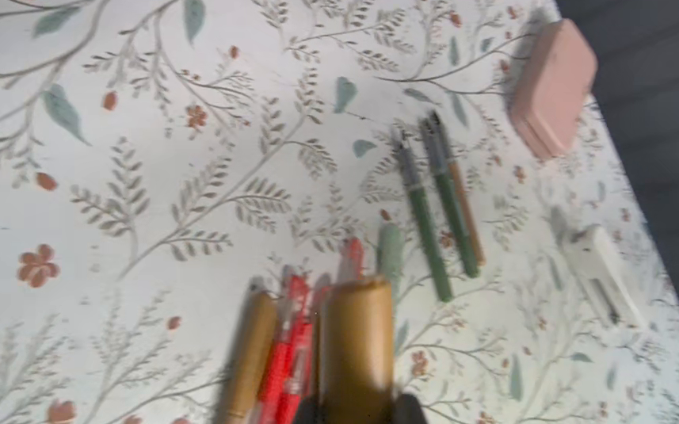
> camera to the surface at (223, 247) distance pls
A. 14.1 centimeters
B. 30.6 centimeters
B
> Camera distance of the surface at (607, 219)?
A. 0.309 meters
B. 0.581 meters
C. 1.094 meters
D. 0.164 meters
B
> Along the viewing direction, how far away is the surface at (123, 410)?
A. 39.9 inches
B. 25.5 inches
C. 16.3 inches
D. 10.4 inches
D
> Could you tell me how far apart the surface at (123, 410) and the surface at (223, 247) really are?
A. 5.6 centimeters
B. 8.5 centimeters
B
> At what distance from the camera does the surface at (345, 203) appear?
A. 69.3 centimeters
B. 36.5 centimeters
B
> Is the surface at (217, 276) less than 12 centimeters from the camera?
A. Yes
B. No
B
